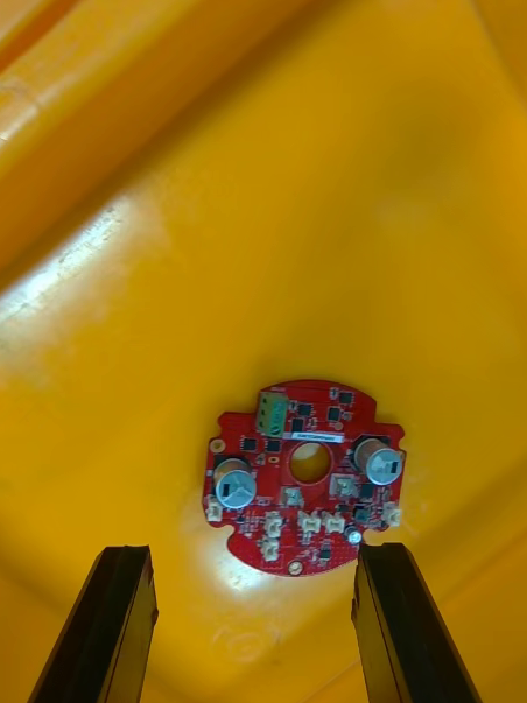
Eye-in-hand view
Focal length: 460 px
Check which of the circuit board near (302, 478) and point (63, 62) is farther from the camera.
the circuit board near (302, 478)

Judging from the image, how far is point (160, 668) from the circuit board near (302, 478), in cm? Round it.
around 13 cm

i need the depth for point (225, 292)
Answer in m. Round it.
around 0.18 m

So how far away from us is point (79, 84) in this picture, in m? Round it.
around 0.10 m

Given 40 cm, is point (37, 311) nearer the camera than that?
yes

